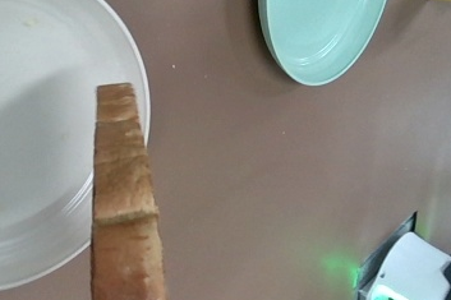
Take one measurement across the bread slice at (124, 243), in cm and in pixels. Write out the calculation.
True size: about 1.6 cm
Endpoints: (92, 245), (160, 241)
Size in pixels = sqrt((160 - 92)^2 + (245 - 241)^2) = 68 px
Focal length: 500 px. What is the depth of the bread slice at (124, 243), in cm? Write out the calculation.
Distance = focal length * true size / size in pixels = 500 * 1.6 / 68 = 11.8 cm
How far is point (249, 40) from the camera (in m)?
0.44
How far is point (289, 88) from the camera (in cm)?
50.5
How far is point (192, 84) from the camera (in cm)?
41.3
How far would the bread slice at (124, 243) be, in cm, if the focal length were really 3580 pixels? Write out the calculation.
Distance = focal length * true size / size in pixels = 3580 * 1.6 / 68 = 84.2 cm
